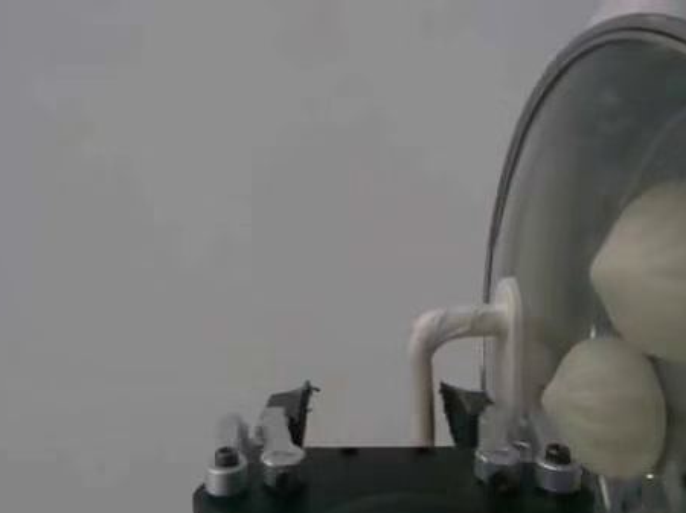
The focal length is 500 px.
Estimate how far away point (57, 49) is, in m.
0.556
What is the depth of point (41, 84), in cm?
55.4
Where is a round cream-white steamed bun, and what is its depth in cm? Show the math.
Location: (601, 398)
Endpoints: (574, 346), (645, 472)
Span in the image = √((645 − 574)² + (472 − 346)²) = 145 px
Actual span ≈ 7.1 cm
Depth = focal length × actual span / span in the image = 500 × 7.1 / 145 = 24.5 cm
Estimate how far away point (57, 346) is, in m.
0.544
